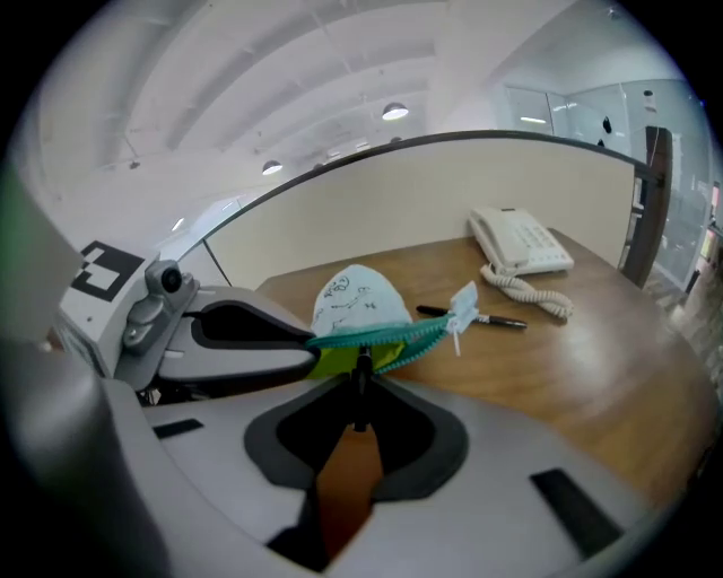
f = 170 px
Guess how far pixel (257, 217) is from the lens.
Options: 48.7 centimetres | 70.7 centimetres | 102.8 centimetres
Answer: 48.7 centimetres
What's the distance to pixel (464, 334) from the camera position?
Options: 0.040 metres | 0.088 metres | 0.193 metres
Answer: 0.193 metres
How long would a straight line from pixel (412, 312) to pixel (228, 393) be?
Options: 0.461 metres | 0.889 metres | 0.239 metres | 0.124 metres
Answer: 0.239 metres
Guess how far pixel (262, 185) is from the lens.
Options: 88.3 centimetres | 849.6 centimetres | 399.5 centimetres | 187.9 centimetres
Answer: 399.5 centimetres
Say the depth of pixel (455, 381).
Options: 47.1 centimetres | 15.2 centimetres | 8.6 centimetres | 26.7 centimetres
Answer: 15.2 centimetres
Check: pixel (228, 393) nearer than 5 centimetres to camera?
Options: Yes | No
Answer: No
